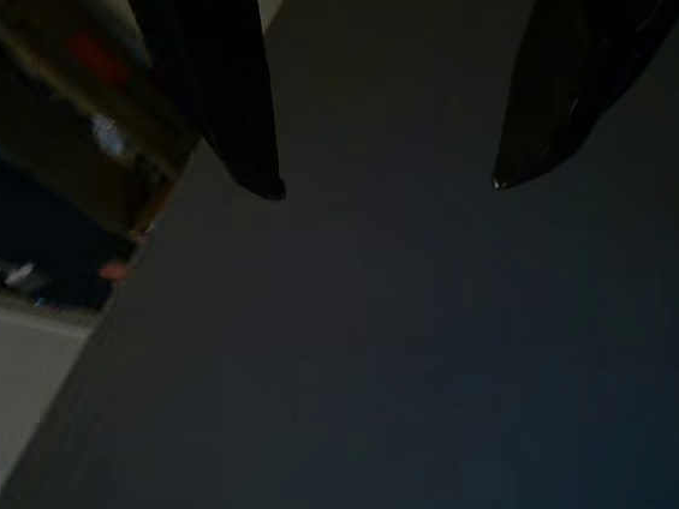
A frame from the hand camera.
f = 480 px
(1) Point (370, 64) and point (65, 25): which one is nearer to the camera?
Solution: Point (370, 64)
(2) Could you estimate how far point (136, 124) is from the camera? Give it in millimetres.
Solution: 971 millimetres
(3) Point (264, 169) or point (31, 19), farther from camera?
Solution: Point (31, 19)
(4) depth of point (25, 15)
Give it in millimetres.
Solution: 845 millimetres
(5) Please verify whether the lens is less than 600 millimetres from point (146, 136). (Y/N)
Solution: N
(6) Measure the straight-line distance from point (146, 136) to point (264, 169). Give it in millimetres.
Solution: 989 millimetres
